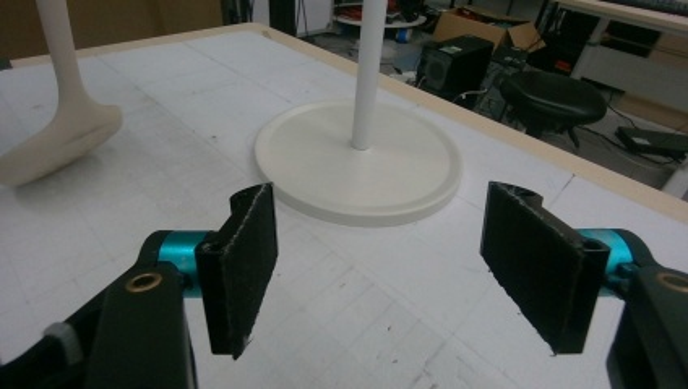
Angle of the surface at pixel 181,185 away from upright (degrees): 90
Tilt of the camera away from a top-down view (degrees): 51
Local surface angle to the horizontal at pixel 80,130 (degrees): 87
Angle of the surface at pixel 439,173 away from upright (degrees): 88
